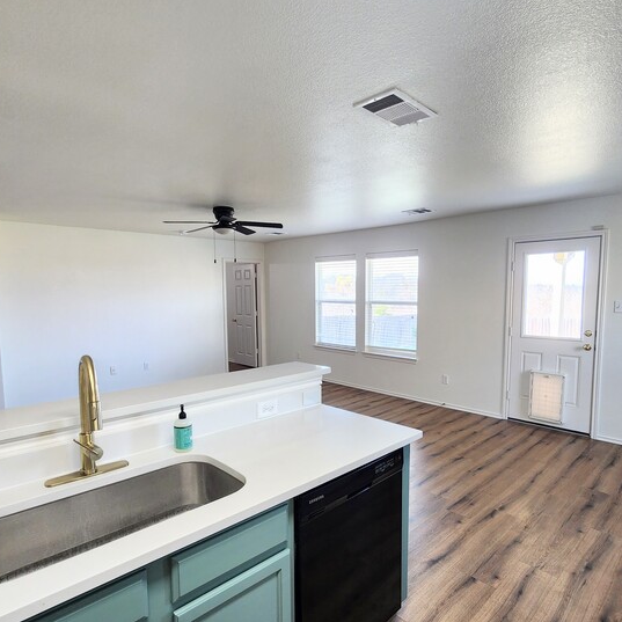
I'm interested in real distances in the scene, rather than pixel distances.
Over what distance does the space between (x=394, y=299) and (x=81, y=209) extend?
4004 mm

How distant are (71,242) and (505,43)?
547 centimetres

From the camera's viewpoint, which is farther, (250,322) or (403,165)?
(250,322)

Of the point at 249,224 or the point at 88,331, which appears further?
the point at 88,331

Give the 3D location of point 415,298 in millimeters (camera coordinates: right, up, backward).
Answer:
(1406, 154, -5651)

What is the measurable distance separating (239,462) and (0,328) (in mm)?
4818

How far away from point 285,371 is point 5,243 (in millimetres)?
4562

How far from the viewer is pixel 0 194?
3.65 m

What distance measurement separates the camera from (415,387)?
5613 mm

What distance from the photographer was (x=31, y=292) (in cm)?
512

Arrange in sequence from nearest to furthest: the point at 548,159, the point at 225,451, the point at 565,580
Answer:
the point at 225,451, the point at 565,580, the point at 548,159

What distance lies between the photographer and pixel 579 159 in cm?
293

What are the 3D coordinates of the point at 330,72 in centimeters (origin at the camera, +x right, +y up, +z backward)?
(8, 97, -176)

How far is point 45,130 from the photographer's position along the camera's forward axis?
231 cm

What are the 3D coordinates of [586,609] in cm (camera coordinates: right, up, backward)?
(133, -145, -194)

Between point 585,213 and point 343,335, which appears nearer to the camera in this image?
point 585,213

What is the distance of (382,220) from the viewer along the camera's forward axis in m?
5.43

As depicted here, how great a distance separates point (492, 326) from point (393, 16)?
13.3ft

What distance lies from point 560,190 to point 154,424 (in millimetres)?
3942

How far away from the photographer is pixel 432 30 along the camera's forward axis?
1.50 m

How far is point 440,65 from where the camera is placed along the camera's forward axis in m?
1.73

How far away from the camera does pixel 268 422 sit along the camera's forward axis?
201 cm

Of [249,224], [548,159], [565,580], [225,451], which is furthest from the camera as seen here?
[249,224]
